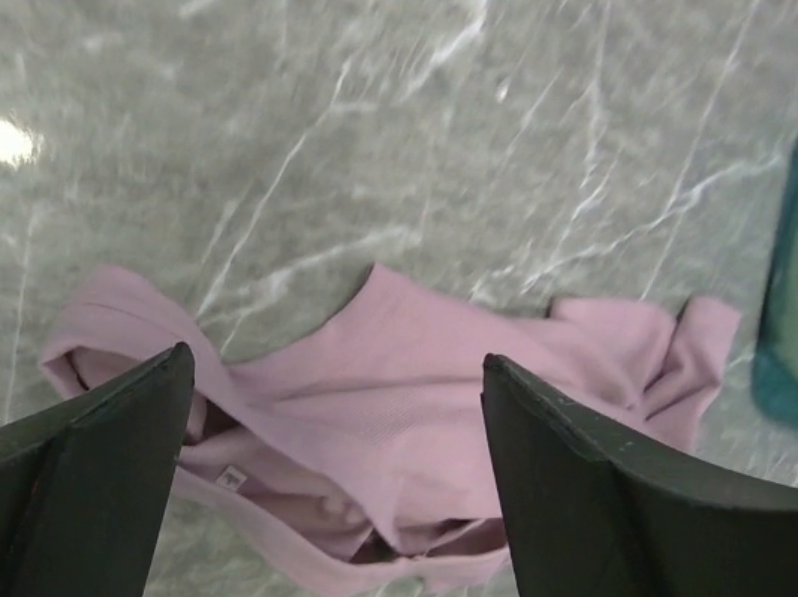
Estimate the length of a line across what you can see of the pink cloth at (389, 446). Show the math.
Real span ≈ 16.6 cm
Opposite edges: (388, 270), (390, 579)
Span in the image = √((390 − 388)² + (579 − 270)²) = 309 px
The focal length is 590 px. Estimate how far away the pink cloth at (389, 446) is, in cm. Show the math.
Depth = focal length × real span ÷ span in the image = 590 × 16.6 ÷ 309 = 31.7 cm
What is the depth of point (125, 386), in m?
0.115
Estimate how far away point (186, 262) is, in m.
0.272
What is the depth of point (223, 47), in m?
0.269
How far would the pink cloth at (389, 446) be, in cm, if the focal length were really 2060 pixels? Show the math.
Depth = focal length × real span ÷ span in the image = 2060 × 16.6 ÷ 309 = 110.7 cm
